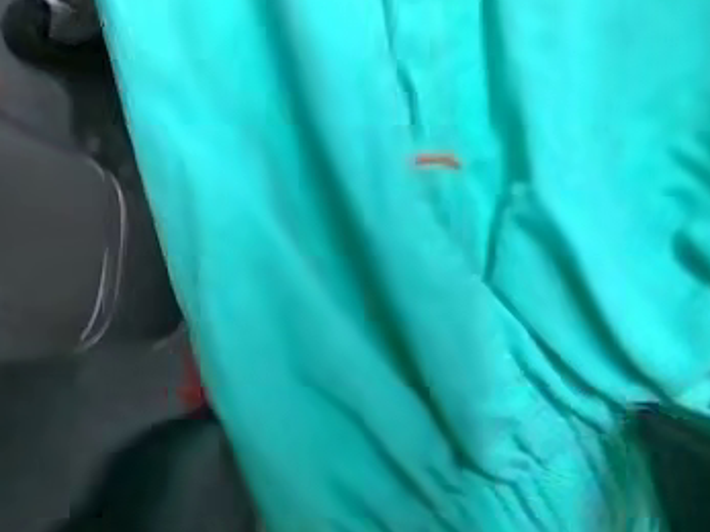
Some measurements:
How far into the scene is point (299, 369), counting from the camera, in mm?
89 millimetres.
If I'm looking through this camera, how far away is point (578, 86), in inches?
It's roughly 4 inches from the lens.
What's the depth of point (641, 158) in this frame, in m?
It's about 0.10 metres away.
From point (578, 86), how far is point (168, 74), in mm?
Best guess: 47 millimetres.
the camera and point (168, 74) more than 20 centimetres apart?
no
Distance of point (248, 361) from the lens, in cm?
Its depth is about 9 centimetres.
